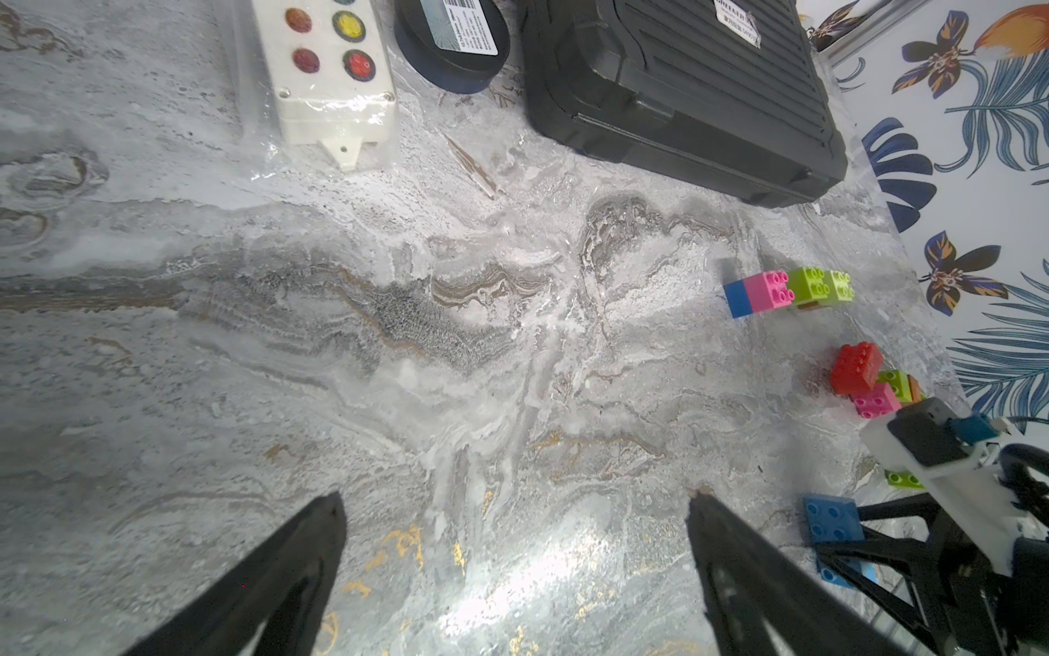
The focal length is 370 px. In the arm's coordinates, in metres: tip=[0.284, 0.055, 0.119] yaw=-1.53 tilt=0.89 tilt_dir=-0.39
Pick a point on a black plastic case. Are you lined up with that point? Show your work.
Black plastic case: at (650, 87)
Spot straight below the gripper: (418, 479)
Error right in the picture ≈ 0.120 m
Error up in the picture ≈ 0.228 m
Picture right, in the arm's axes = (cos(yaw), sin(yaw)) = (cos(-1.53), sin(-1.53)) = (0.041, -0.999)
Picture up, in the arm's axes = (-sin(yaw), cos(yaw)) = (0.999, 0.041)
Move = error right × picture right + error up × picture up = 0.120 × (0.041, -0.999) + 0.228 × (0.999, 0.041) = (0.233, -0.111) m
New position = tip + move = (0.284, 0.055) + (0.233, -0.111) = (0.517, -0.056) m
Distance to move = √(0.233² + (-0.111)²) = 0.258 m
Lined up (within 0.02 m)? 0.258 ≥ 0.02, so no
